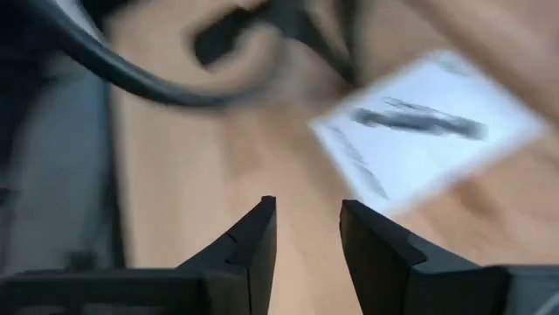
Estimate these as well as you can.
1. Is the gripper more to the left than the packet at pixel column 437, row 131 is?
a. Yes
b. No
a.
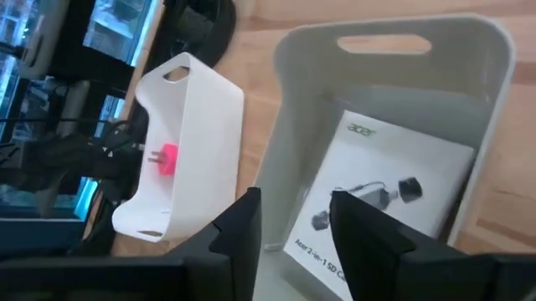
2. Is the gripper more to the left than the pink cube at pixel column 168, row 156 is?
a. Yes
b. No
b.
